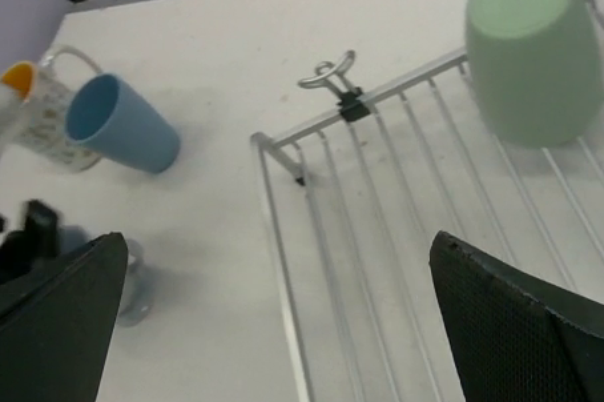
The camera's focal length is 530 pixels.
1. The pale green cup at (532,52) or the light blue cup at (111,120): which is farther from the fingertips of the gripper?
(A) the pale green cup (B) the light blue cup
B
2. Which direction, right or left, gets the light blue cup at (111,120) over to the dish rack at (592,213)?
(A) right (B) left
A
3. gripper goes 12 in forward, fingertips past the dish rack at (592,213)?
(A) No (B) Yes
B
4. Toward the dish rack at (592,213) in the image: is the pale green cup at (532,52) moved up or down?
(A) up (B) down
B
